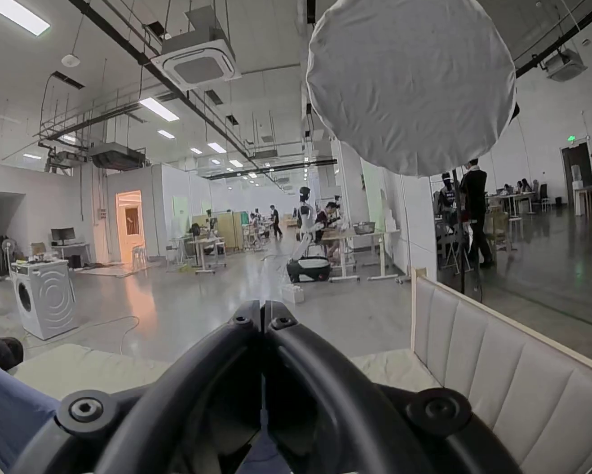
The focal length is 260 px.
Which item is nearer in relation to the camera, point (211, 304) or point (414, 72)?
point (414, 72)

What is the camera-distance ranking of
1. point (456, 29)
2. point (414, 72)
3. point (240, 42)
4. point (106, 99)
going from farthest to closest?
point (106, 99)
point (240, 42)
point (414, 72)
point (456, 29)

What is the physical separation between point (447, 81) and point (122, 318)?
392.0 cm

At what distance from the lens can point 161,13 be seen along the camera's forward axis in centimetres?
311.9

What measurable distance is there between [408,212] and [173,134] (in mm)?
7145

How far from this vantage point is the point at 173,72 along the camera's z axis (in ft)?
9.059

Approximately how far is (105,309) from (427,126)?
436.6 centimetres

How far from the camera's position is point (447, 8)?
0.477m

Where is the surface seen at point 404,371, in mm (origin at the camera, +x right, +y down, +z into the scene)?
(464, 575, 941)

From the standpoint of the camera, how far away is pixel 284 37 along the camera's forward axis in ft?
15.458

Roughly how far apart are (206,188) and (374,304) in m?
6.065

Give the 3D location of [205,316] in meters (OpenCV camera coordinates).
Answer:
(-1.126, 1.066, 3.080)

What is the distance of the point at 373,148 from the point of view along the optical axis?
108.2 centimetres

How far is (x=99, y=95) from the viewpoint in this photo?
5060 millimetres

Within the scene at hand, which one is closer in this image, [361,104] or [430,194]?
[361,104]

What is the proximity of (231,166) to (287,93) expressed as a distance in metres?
2.934

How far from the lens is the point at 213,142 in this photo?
7.002m

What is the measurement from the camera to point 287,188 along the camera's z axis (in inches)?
287.70

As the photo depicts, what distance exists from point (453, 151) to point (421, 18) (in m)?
0.535

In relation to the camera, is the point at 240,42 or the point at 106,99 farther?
the point at 106,99

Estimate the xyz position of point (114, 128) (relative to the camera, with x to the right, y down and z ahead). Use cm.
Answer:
(-552.7, -316.7, 592.7)

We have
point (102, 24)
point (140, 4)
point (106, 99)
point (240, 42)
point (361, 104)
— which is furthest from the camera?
point (106, 99)

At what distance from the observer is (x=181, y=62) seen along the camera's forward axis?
101.27 inches
